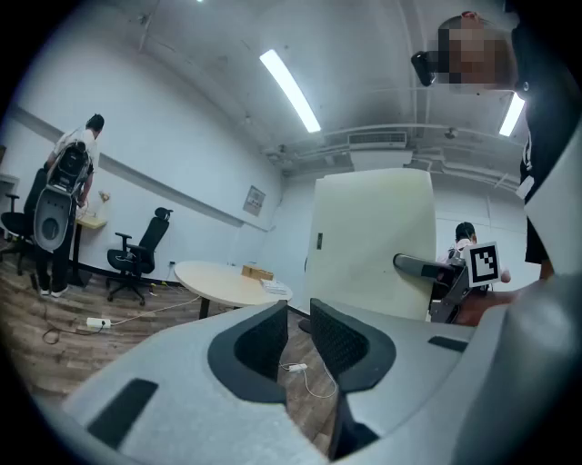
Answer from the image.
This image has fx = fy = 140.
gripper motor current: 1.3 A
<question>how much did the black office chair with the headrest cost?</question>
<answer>i can't tell what the chair cost from a photo.</answer>
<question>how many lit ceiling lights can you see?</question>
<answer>two lights</answer>
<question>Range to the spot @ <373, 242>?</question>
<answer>around 0.24 m</answer>
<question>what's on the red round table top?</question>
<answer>the round table top is actually a pale wood colour, and it has a small brown box and some papers or something similar on it.</answer>
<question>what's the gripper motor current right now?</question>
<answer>the gripper motor current reads 1.3 A.</answer>
